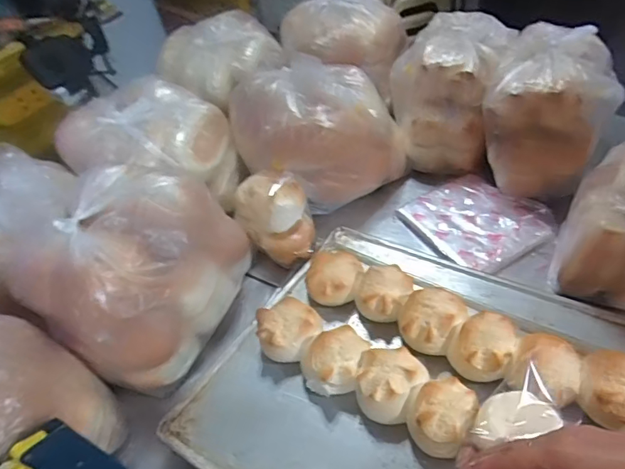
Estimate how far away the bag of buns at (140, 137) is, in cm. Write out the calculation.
Edge pixels: (55, 133), (240, 177)
Real size ≈ 29.6 cm
Size in pixels = √((240 − 55)² + (177 − 133)²) = 190 px
Focal length ≈ 480 px
Distance from the camera = focal length × real size / size in pixels = 480 × 29.6 / 190 = 74.8 cm
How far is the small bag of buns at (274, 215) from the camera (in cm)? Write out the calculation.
Edge pixels: (284, 175), (284, 268)
Real size ≈ 13.1 cm
Size in pixels = 268 − 175 = 93 px
Distance from the camera = focal length × real size / size in pixels = 480 × 13.1 / 93 = 67.6 cm
